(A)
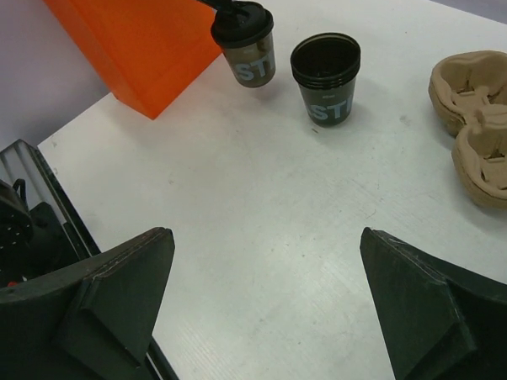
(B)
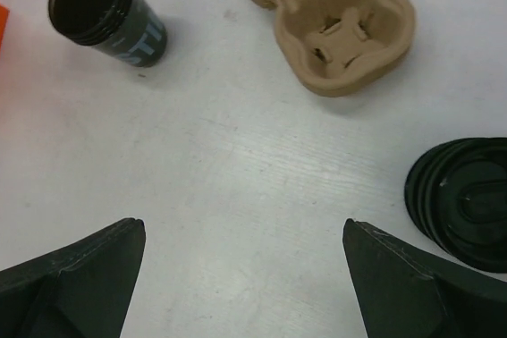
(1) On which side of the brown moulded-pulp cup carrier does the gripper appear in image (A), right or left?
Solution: left
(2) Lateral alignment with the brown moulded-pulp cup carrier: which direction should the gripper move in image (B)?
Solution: right
